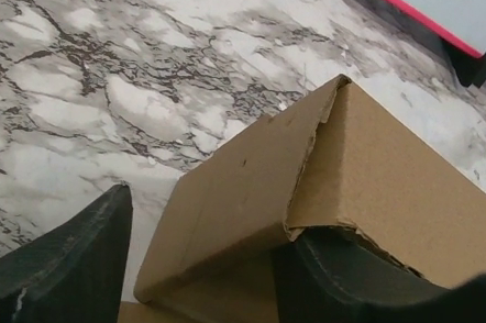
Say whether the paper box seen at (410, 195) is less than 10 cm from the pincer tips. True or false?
true

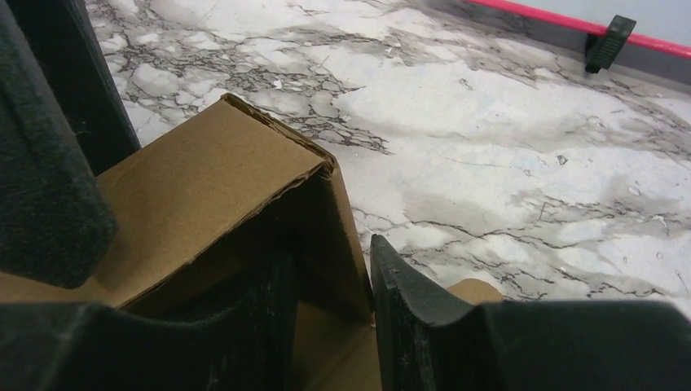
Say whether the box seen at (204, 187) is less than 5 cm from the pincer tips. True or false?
false

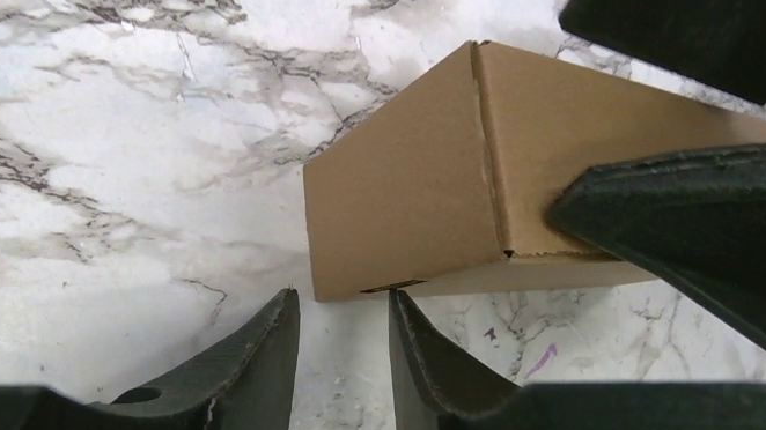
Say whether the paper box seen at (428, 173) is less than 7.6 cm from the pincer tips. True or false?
true

